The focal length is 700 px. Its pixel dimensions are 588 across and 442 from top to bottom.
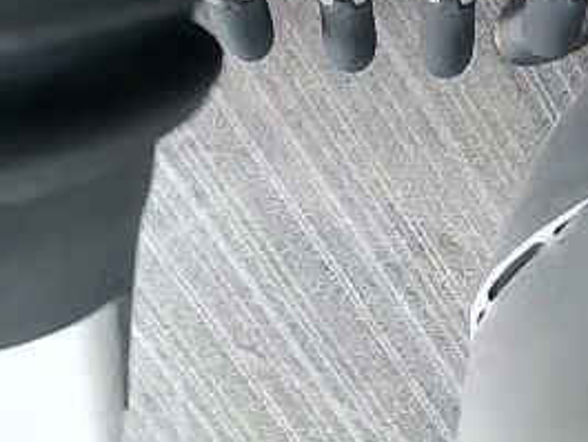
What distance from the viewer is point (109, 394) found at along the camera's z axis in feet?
0.264

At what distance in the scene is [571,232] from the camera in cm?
14.8

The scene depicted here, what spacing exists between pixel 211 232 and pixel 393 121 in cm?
27.1

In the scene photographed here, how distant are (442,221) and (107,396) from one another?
2.088ft

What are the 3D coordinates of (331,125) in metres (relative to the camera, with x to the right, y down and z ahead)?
(0.037, -0.096, 0.701)

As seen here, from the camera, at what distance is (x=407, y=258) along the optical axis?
0.730 m

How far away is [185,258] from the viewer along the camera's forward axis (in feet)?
2.839

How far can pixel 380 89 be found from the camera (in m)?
0.662

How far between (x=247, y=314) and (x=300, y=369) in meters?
0.092

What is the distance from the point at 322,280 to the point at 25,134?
739mm

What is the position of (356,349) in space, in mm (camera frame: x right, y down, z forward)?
(72, 147, 812)

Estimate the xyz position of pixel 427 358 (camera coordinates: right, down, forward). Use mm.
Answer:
(147, 152, 774)

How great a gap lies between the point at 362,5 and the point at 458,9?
28 mm

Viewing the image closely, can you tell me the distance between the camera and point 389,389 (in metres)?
0.816

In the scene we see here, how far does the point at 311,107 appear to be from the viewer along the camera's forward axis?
704mm

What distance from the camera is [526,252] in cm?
15.2

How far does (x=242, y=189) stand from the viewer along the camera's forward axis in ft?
2.575
